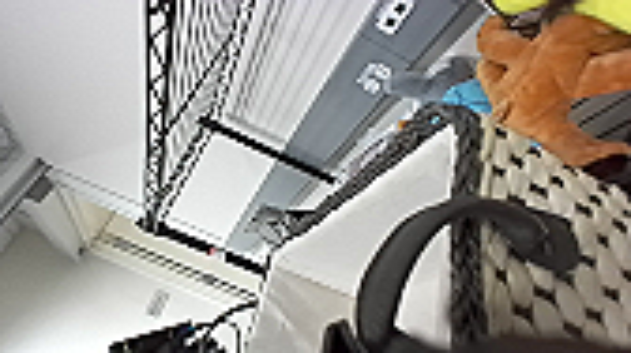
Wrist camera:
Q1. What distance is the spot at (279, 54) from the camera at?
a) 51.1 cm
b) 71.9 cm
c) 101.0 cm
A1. b

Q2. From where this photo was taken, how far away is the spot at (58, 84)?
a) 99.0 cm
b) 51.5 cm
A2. a

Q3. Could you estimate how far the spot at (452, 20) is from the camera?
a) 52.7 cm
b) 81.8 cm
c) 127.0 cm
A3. a

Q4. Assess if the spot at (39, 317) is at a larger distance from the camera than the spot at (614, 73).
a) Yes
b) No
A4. a

